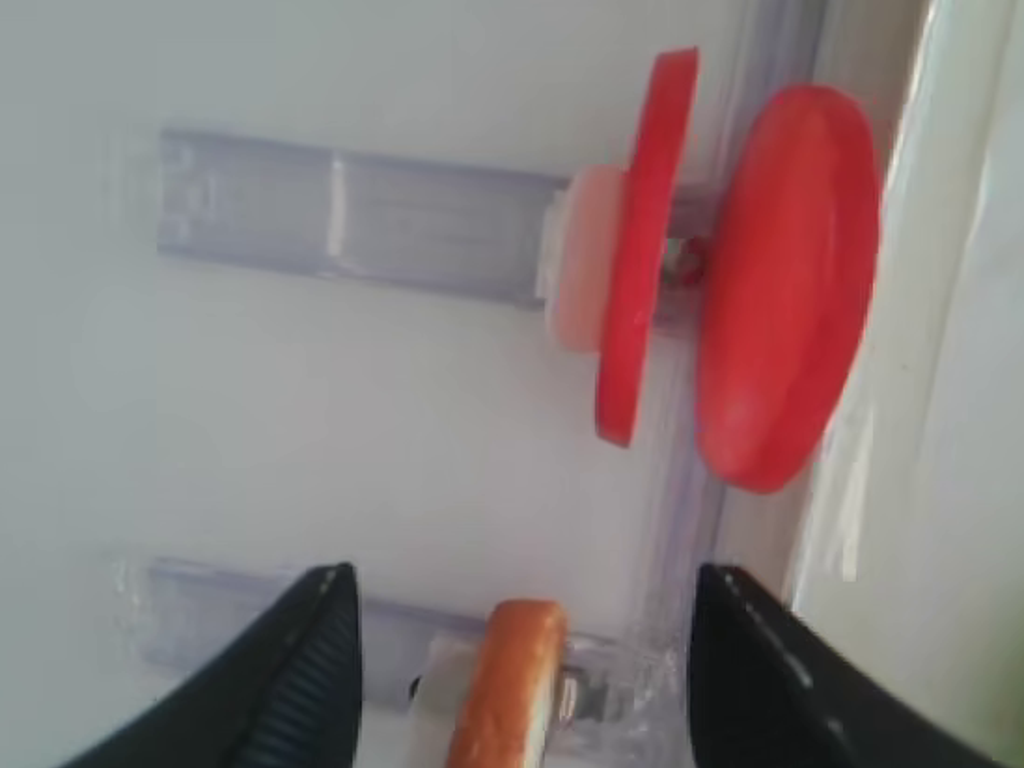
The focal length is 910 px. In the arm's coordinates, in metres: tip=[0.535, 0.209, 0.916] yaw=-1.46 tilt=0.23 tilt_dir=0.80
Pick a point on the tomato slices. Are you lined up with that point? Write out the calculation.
Tomato slices: at (788, 282)
Where the gripper would land: (589, 399)
Gap right in the image ≈ 0.040 m
Gap up in the image ≈ 0.038 m
Image right, in the arm's axes = (cos(yaw), sin(yaw)) = (cos(-1.46), sin(-1.46)) = (0.111, -0.994)
Image up, in the arm's axes = (-sin(yaw), cos(yaw)) = (0.994, 0.111)
Move = gap right * image right + gap up * image up = 0.040 * (0.111, -0.994) + 0.038 * (0.994, 0.111) = (0.042, -0.036) m
New position = tip + move = (0.535, 0.209) + (0.042, -0.036) = (0.577, 0.173) m
Length of the move = sqrt(0.042^2 + (-0.036)^2) = 0.055 m
Lined up (within 0.02 m)? 0.055 >= 0.02, so no
